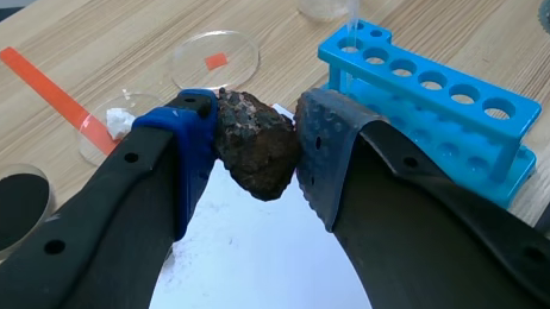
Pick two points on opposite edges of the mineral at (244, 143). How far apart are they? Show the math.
Real span ≈ 2.4 cm
Edges: (214, 143), (299, 145)
Span in the image = √((299 − 214)² + (145 − 143)²) = 85 px
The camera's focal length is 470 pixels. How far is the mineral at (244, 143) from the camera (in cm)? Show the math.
Distance from the camera = focal length × real span ÷ span in the image = 470 × 2.4 ÷ 85 = 13.3 cm
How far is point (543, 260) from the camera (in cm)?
7.2
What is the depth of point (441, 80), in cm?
32.1
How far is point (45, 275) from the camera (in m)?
0.070
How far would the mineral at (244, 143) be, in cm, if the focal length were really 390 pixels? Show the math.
Distance from the camera = focal length × real span ÷ span in the image = 390 × 2.4 ÷ 85 = 11.0 cm
